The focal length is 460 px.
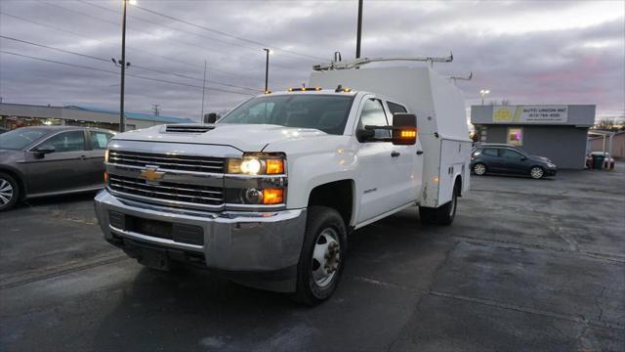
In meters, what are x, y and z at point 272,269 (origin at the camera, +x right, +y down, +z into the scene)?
(-0.30, 0.70, 3.42)

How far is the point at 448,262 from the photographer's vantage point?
18.7 ft

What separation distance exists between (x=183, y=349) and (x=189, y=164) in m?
1.33

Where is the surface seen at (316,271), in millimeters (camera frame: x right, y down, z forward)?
(39, 846, 4051)

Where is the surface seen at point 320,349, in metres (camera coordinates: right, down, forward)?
(0.06, 1.24, 3.27)

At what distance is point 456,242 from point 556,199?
7.98 m

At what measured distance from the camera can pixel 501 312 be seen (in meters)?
4.09

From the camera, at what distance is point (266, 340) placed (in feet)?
11.1

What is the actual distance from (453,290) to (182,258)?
274 centimetres

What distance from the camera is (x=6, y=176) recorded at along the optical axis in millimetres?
7887

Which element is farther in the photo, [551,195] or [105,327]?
[551,195]

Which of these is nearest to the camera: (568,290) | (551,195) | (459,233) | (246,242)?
(246,242)

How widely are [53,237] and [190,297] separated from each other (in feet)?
10.3

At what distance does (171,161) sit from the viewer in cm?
357

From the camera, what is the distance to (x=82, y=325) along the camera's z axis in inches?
139

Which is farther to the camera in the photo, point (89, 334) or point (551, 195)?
point (551, 195)

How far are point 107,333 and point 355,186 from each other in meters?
2.50

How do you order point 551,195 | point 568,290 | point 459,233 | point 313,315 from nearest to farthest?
point 313,315, point 568,290, point 459,233, point 551,195

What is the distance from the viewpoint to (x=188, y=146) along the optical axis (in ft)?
11.5

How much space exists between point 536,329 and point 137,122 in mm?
66369

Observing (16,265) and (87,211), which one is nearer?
(16,265)

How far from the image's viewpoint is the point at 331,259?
4.20 meters

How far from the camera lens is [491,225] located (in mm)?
8477
